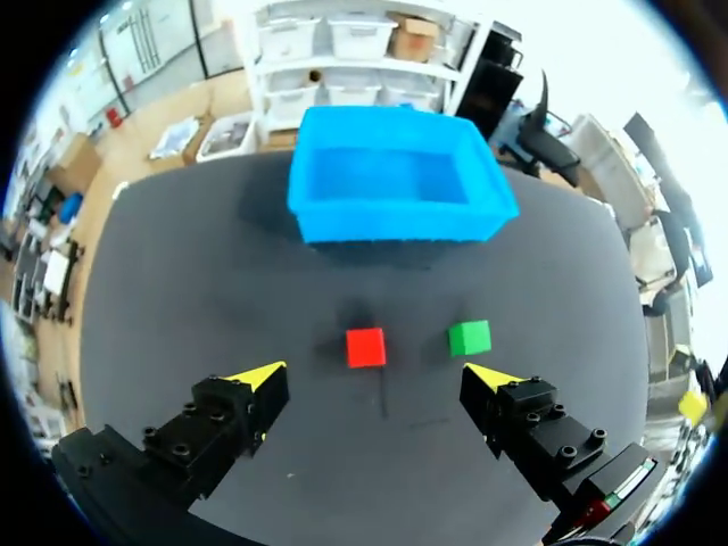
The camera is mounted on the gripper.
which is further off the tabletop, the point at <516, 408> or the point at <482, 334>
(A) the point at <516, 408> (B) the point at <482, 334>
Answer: (A) the point at <516, 408>
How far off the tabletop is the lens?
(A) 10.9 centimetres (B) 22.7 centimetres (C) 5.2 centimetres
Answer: (B) 22.7 centimetres
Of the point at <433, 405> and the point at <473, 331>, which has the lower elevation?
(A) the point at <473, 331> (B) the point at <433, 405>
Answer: (B) the point at <433, 405>
